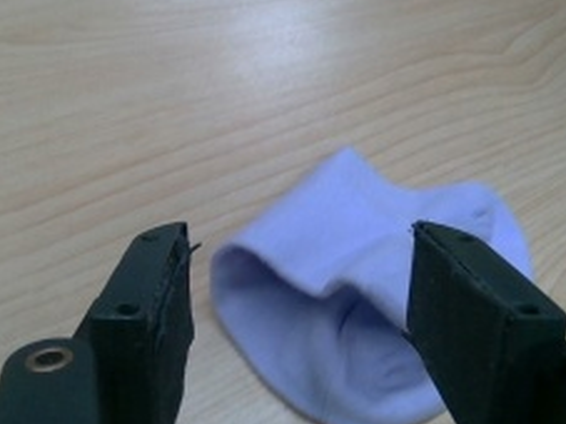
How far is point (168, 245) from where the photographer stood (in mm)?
92

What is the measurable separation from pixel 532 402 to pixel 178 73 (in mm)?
218

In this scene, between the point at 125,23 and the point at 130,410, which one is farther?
the point at 125,23

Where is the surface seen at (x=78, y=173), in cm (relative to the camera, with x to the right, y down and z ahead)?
(-8.2, -1.5, 21.2)

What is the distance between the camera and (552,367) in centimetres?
7.3

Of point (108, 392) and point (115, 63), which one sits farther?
point (115, 63)

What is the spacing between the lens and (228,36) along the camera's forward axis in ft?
0.903

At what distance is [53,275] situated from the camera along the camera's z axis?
0.599 feet

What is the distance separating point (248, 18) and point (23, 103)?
122mm

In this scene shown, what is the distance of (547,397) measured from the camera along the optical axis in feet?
0.244

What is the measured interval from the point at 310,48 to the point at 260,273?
0.141 metres

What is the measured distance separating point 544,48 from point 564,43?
0.54 inches

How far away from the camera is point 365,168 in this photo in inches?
8.50

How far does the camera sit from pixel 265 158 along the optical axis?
0.227 m

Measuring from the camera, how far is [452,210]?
8.31 inches

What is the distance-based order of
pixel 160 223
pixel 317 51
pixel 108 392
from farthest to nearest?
pixel 317 51, pixel 160 223, pixel 108 392

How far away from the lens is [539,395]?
0.244ft

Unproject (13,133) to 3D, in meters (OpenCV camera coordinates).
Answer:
(-0.113, -0.033, 0.221)

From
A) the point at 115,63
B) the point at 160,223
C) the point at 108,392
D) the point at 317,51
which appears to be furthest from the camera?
the point at 317,51

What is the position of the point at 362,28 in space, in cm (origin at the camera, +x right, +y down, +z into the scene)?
(4.1, -9.6, 29.1)

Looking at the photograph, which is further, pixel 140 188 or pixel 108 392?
pixel 140 188

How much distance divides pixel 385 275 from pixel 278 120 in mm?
110

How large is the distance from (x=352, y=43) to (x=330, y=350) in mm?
173
